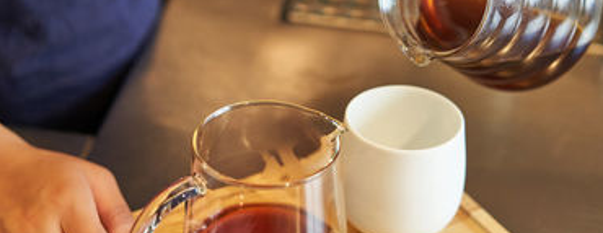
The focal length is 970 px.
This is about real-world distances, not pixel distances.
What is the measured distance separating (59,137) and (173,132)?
113mm

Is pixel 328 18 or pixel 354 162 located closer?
pixel 354 162

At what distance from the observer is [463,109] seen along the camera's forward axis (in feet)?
3.41

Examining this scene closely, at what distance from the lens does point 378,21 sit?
118 cm

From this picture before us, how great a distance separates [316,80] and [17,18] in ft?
1.11

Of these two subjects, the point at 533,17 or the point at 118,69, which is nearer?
the point at 533,17

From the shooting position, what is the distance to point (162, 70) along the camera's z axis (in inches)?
43.0

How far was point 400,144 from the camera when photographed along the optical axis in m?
0.83

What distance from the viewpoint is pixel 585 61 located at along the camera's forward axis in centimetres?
112

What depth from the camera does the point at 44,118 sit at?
1.17 m

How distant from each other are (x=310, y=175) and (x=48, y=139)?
39 cm

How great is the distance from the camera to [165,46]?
1.14 metres

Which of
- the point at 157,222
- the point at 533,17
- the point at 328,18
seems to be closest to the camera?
the point at 157,222

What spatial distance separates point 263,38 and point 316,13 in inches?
3.2

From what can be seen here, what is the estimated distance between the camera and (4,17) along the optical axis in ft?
3.55

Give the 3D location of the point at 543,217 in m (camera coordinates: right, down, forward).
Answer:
(0.22, 0.09, 0.89)

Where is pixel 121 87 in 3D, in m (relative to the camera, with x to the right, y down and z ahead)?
(-0.21, -0.03, 1.12)

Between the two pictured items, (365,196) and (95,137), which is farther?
(95,137)

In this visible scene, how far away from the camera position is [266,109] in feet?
2.46

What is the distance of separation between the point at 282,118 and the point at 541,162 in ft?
1.10

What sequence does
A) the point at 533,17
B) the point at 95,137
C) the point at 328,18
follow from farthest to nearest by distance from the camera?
the point at 328,18 > the point at 95,137 > the point at 533,17

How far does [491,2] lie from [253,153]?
0.71 ft

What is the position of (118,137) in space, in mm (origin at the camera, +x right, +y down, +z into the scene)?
(-183, 21, 979)
